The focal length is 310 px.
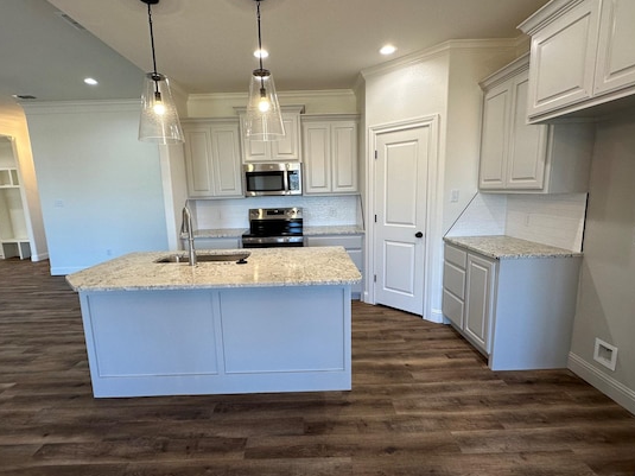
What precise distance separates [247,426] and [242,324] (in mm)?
607

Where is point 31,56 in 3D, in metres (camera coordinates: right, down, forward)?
(-2.91, -1.85, 3.06)

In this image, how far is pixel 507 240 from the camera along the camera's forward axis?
2869 millimetres

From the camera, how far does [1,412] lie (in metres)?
2.00

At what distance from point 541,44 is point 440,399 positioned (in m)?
2.40

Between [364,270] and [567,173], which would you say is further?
[364,270]

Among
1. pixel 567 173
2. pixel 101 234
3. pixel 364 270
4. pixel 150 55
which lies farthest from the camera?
pixel 101 234

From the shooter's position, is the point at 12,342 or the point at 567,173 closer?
the point at 567,173

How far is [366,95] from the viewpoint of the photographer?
11.7 feet

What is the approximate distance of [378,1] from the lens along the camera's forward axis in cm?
215

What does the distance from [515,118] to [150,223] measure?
16.8 ft

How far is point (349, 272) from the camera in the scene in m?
1.97

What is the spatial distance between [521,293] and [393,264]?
1380 mm

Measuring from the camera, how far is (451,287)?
3.02m

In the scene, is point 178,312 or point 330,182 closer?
point 178,312

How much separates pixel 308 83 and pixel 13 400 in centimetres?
413

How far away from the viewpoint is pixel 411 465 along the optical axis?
63.5 inches

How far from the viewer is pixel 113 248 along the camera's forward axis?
5.14m

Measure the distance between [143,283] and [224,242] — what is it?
2192 mm

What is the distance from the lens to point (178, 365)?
2134 mm

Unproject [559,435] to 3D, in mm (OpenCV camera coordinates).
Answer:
(1380, 1125, 1811)

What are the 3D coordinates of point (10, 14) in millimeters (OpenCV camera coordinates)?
(-2371, -1719, 2312)

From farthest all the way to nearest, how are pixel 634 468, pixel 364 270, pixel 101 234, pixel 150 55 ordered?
pixel 101 234, pixel 364 270, pixel 150 55, pixel 634 468
